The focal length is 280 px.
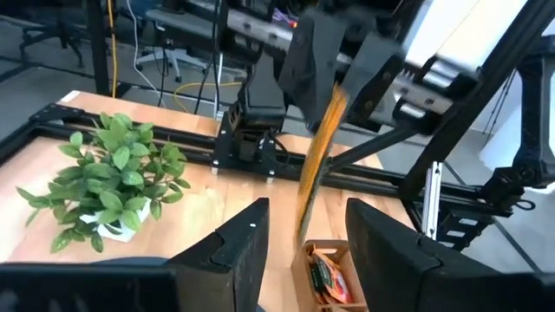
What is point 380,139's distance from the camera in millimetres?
527

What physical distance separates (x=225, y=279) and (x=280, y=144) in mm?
554

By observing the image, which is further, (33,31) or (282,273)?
(33,31)

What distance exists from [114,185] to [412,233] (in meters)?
0.309

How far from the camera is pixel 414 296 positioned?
6.0cm

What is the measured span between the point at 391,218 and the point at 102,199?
300 millimetres

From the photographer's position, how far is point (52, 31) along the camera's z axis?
7.669 feet

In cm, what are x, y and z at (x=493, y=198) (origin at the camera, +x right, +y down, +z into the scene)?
(50.3, 9.5, 65.3)

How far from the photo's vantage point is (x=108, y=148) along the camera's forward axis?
0.292 m

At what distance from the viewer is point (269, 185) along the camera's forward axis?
54.1 cm

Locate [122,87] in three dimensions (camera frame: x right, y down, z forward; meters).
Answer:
(-1.163, -0.521, 2.060)

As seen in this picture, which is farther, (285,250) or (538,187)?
(538,187)

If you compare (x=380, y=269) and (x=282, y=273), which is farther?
(x=282, y=273)

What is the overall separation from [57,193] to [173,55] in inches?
100.98

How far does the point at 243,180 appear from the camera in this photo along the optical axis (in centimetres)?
53.2

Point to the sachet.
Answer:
(316, 165)

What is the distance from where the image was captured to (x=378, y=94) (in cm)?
18.9

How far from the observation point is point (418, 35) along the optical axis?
0.193 meters
